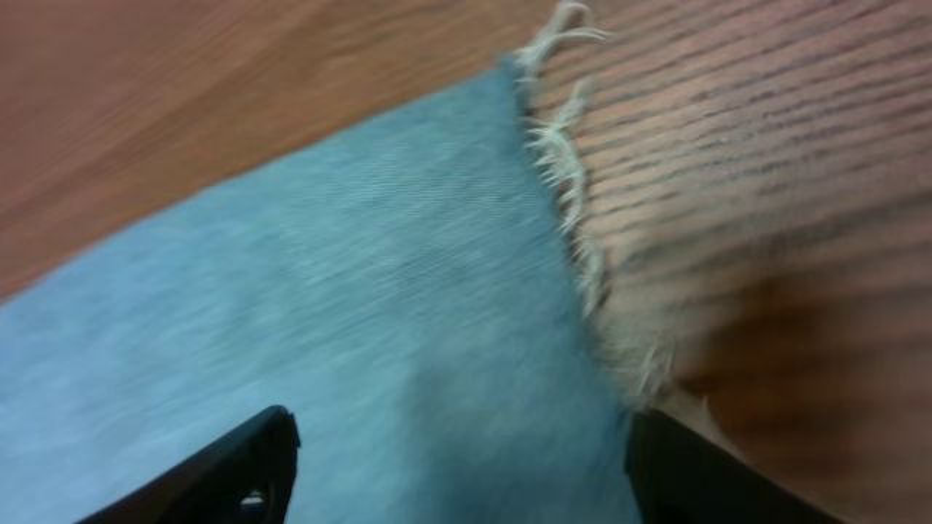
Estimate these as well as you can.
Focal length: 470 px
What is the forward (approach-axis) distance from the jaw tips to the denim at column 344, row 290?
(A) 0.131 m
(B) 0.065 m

B

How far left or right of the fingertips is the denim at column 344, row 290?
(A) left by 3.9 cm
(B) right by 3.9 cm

A

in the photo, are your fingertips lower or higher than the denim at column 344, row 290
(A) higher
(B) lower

B

